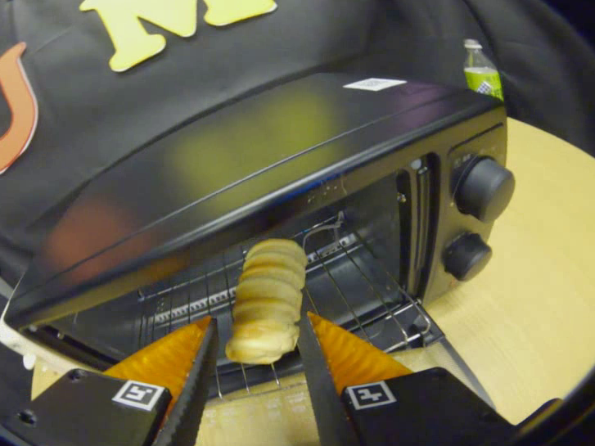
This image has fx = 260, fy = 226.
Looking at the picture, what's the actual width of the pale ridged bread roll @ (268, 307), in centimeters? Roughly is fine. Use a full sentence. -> The real width of the pale ridged bread roll @ (268, 307) is roughly 4 centimeters.
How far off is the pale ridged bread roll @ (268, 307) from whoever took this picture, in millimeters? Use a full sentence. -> In this image, the depth of the pale ridged bread roll @ (268, 307) is roughly 146 millimeters.
